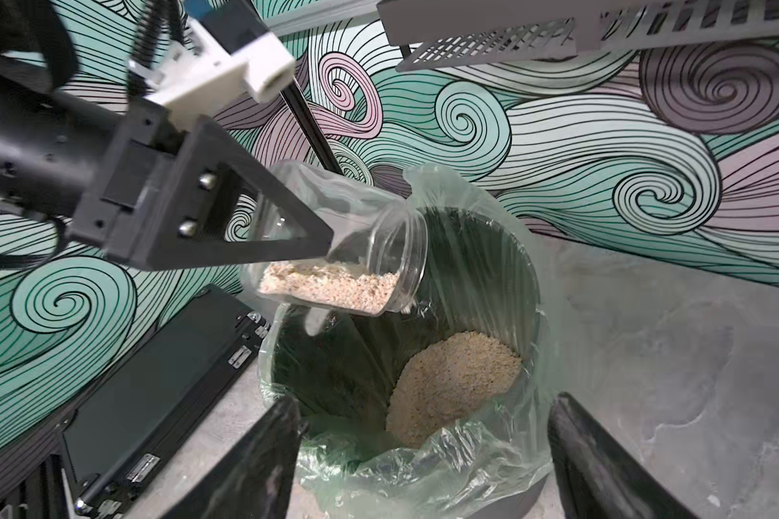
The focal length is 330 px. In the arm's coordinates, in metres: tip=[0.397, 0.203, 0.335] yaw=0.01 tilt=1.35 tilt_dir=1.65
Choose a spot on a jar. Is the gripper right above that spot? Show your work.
Jar: pixel (365, 280)
Going straight down, the gripper lands at: (481, 511)
Gap right in the image ≈ -0.048 m
Gap up in the image ≈ 0.094 m
Image right, in the arm's axes = (cos(yaw), sin(yaw)) = (cos(0.01), sin(0.01)) = (1.000, 0.010)
Image up, in the arm's axes = (-sin(yaw), cos(yaw)) = (-0.010, 1.000)
Move = gap right × image right + gap up × image up = -0.048 × (1.000, 0.010) + 0.094 × (-0.010, 1.000) = (-0.049, 0.094) m
Target = tip + move = (0.397, 0.203) + (-0.049, 0.094) = (0.348, 0.297) m
Distance to move = √((-0.049)² + 0.094²) = 0.106 m
Lined up (within 0.02 m)? 0.106 ≥ 0.02, so no
